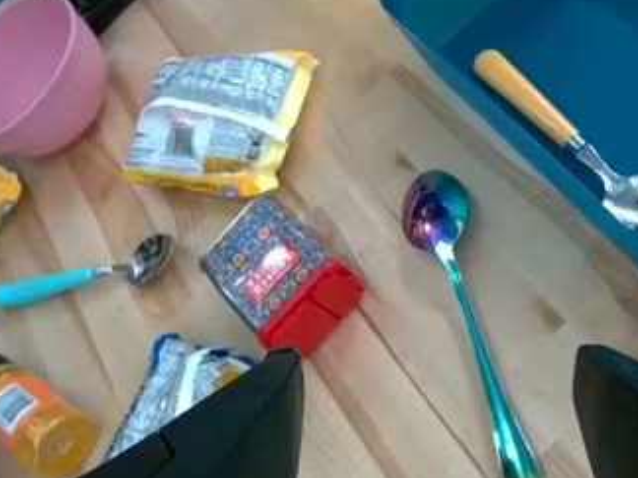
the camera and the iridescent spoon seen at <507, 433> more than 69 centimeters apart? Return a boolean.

false

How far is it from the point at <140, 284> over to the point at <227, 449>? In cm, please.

about 44.1 centimeters

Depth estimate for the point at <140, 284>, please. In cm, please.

about 49.6 centimeters

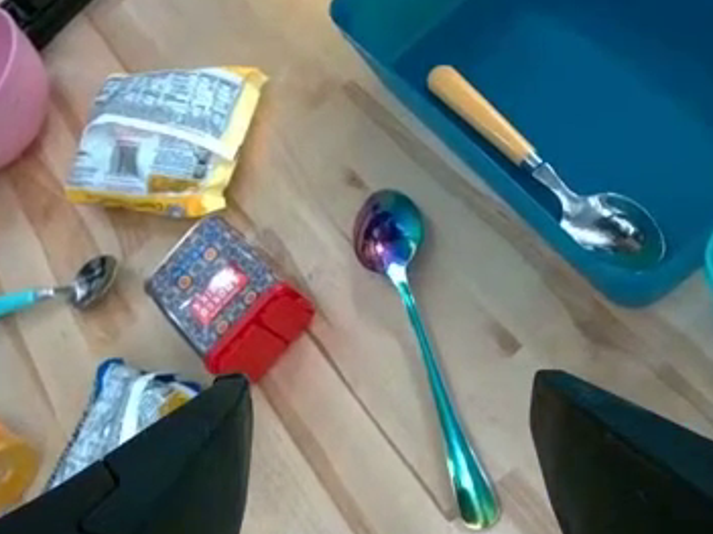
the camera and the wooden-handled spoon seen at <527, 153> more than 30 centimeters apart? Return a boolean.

true

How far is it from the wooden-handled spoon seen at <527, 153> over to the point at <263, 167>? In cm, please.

about 18.1 centimeters

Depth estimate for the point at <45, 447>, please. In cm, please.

about 43.8 centimeters

